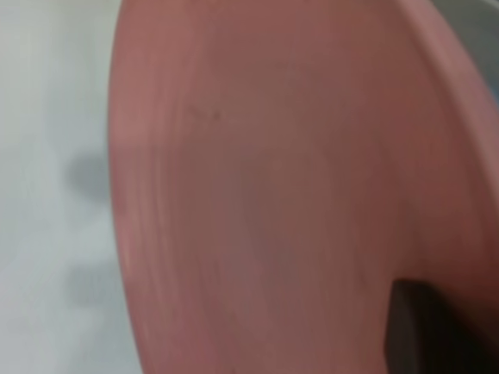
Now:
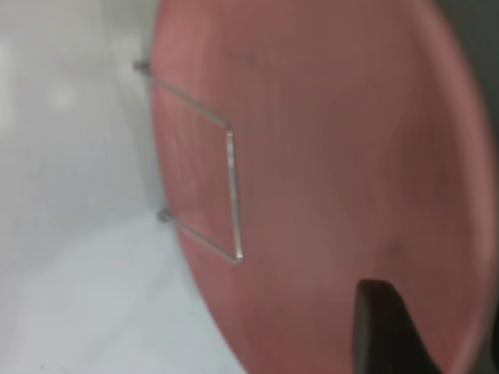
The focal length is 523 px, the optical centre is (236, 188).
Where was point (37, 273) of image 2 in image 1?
[73, 349]
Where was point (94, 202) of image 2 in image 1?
[119, 284]
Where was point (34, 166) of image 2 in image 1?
[69, 255]
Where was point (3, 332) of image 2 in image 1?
out of view
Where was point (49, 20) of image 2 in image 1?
[78, 140]
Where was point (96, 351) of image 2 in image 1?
out of view
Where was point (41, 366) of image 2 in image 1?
out of view
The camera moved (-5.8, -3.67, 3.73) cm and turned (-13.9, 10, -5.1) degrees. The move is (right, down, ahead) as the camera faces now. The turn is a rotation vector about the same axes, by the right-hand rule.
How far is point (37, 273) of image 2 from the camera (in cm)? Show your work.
In image 1: (73, 349)
Lens distortion: small
With the camera's turn undone = (73, 349) rotated by (13.9, -10, 5.1) degrees = (-34, 204)
Parallax in x = -34 - 37 = -71 px
Pixels from centre = -34 - 236 = -270 px
Depth = (focal length * move right - pixels from centre * move ahead) / parallax = (523 * (-5.8) - (-270) * 3.73) / (-71) = (-3033.4 - (-1007.1)) / (-71) = -2026.3 / (-71) = 28.5 cm
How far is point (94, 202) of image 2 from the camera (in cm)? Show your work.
In image 1: (119, 284)
Lens distortion: small
With the camera's turn undone = (119, 284) rotated by (13.9, -10, 5.1) degrees = (17, 142)
Parallax in x = 17 - 94 = -77 px
Pixels from centre = 17 - 236 = -219 px
Depth = (focal length * move right - pixels from centre * move ahead) / parallax = (523 * (-5.8) - (-219) * 3.73) / (-77) = (-3033.4 - (-816.87)) / (-77) = -2216.53 / (-77) = 28.8 cm
